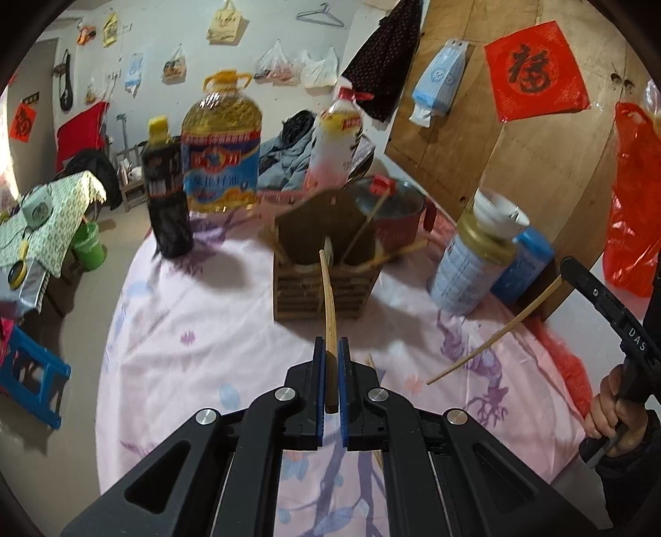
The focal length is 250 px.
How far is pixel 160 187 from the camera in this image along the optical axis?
32.5 centimetres

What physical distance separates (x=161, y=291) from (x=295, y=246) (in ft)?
0.836

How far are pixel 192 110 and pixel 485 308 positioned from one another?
72.7 centimetres

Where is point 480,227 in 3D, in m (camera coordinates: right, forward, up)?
(0.264, 0.390, 0.095)

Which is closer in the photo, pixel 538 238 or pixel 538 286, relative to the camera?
pixel 538 238

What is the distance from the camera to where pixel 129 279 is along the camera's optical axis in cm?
36.7

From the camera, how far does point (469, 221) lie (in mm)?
406

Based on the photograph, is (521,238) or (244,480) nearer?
(244,480)

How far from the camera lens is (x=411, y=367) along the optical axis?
375 mm

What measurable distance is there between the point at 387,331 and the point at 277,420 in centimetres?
36.9

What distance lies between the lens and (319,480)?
23.9 cm

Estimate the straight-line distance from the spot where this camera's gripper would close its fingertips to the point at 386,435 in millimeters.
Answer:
67

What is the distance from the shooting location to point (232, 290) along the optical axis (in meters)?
0.412

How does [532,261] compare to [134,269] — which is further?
[532,261]

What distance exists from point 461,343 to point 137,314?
57.8cm

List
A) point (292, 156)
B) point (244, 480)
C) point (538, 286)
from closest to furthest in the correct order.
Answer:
point (244, 480) < point (538, 286) < point (292, 156)

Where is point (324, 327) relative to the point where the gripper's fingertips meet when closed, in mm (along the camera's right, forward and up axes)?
(-12, 271, -39)

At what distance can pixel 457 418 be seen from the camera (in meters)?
0.065

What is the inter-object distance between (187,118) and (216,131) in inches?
3.15

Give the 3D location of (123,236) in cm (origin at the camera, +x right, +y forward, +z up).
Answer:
(-158.1, 141.9, 33.9)

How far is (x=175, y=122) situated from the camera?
171.0cm

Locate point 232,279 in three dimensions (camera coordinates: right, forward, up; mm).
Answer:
(-177, 428, 4)

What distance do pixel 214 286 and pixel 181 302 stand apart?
2.62 inches

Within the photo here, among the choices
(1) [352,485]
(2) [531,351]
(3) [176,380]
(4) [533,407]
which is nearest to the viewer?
(1) [352,485]

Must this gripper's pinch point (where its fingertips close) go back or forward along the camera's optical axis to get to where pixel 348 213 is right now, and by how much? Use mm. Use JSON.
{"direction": "forward", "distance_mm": 205}

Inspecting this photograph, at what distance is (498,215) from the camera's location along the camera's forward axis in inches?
13.27

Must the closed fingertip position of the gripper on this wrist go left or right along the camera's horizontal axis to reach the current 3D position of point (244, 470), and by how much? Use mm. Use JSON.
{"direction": "left", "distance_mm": 21}
